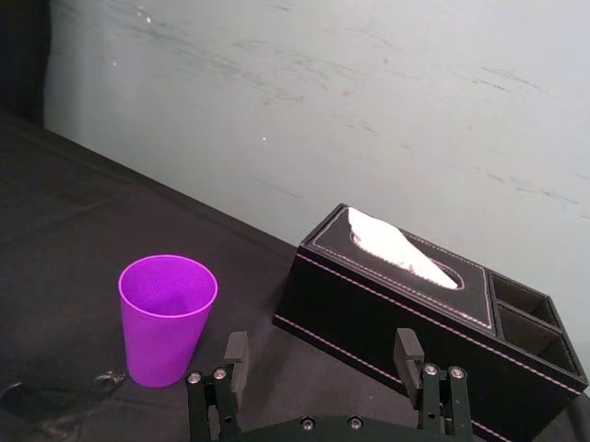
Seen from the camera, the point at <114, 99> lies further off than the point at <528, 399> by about 56.1 cm.
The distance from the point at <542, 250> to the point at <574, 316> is 13.6 cm.
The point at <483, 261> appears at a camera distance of 65.1 cm.
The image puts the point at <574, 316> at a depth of 62.8 cm.
